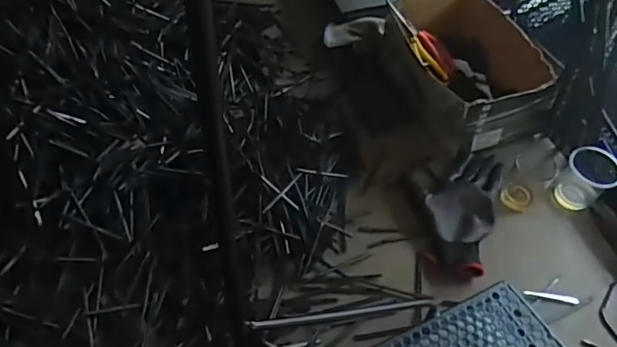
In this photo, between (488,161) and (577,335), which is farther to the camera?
(488,161)

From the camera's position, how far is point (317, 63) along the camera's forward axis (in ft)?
3.120

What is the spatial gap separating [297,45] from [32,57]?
481 mm

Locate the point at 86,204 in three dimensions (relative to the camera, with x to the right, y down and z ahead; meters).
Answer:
(-0.290, 0.040, 0.654)

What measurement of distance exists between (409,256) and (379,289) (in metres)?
0.066

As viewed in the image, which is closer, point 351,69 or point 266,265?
point 266,265

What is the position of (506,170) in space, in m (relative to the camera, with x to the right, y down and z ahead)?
(0.291, -0.005, 0.751)

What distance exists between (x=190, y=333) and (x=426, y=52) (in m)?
0.601

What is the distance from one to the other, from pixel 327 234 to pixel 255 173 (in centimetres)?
12.9

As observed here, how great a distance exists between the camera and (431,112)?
77.9 centimetres

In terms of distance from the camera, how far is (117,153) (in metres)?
0.694

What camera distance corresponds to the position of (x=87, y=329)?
1.909 ft

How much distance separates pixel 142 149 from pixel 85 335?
0.263 meters

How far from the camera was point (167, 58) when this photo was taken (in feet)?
2.726

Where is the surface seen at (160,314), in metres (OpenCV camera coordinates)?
(-0.176, 0.167, 0.599)

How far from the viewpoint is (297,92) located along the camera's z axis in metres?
0.884

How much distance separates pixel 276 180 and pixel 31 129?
317 millimetres

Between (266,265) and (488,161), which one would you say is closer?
(266,265)

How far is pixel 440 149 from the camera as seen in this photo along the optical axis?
78.7 cm

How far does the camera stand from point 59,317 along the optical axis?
1.926 feet

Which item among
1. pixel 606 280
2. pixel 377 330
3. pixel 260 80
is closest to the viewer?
pixel 377 330

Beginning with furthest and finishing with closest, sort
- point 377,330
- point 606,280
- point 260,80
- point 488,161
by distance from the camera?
point 260,80 → point 488,161 → point 606,280 → point 377,330

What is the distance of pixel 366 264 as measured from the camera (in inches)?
26.52
